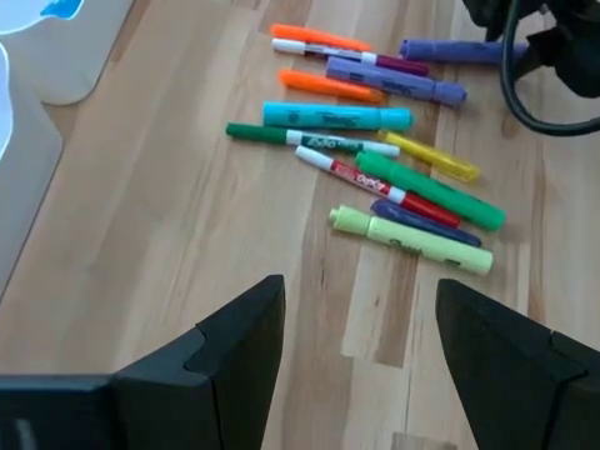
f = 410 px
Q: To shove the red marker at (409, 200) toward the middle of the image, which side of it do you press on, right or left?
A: right
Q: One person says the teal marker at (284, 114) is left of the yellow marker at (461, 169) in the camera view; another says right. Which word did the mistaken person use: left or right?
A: right
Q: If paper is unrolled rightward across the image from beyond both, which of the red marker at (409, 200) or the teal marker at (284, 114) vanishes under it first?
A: the teal marker
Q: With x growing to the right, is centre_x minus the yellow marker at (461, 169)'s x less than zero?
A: yes
